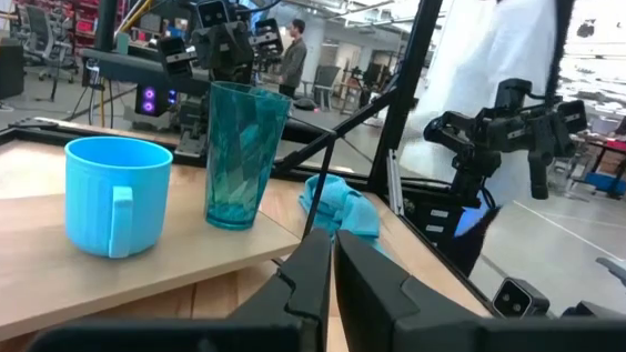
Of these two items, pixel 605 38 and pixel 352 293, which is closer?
pixel 352 293

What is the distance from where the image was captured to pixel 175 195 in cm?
48.1

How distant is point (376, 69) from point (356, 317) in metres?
4.902

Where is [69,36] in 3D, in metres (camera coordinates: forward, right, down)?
(3.732, -2.609, -1.498)

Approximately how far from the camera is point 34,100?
3.251 metres

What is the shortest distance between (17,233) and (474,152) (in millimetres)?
862

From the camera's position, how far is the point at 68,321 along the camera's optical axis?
260 millimetres

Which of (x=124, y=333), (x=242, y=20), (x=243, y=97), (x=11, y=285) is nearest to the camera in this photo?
(x=124, y=333)

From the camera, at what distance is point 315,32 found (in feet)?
15.102

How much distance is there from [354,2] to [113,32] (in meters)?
4.055

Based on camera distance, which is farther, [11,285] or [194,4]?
[194,4]

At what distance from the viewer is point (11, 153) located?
1.794 feet

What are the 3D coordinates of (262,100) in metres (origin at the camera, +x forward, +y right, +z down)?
(0.390, -0.055, -0.082)

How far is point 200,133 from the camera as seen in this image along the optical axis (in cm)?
72.4

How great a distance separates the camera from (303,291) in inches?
2.60

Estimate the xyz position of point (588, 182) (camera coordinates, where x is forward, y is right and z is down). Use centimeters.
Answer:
(463.7, 348.4, 8.6)

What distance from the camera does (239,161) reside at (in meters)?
0.414

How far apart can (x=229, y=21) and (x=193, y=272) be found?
1.182ft

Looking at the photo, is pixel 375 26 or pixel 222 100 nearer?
pixel 222 100

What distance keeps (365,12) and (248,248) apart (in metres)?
4.666

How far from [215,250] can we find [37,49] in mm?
4604

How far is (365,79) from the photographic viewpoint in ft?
15.630

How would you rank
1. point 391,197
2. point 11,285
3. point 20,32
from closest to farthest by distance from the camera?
point 11,285 → point 391,197 → point 20,32
